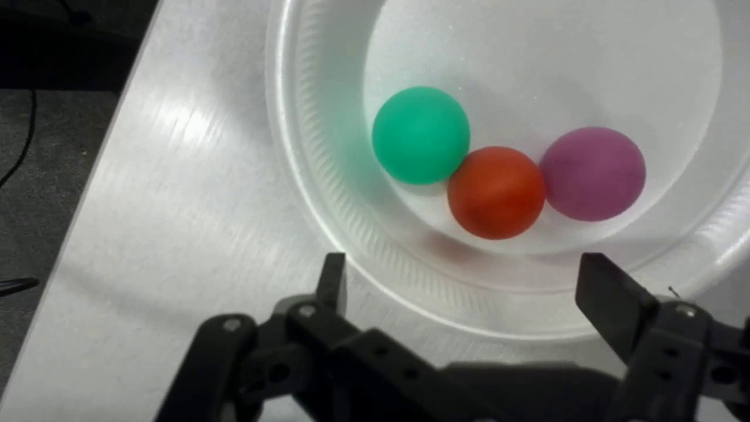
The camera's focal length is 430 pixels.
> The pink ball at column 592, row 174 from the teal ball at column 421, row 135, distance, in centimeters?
Around 6.6 cm.
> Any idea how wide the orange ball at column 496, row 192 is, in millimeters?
Around 37 mm.
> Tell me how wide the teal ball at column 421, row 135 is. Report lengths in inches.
Around 1.6 in.
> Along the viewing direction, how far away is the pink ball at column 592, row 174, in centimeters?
Around 16.1 cm.
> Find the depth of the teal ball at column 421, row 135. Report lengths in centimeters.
Around 16.7 cm.
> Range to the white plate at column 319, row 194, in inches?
Around 7.3 in.
